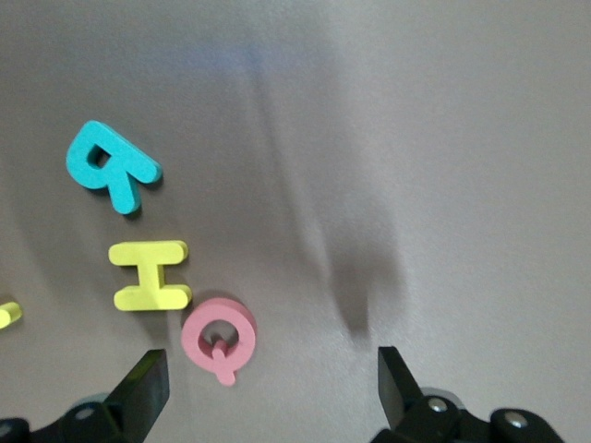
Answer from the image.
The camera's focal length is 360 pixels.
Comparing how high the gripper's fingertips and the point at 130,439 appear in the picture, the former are higher.
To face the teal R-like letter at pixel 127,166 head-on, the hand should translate 6 centimetres to the left and 8 centimetres up.
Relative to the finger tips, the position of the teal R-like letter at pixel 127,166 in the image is higher.
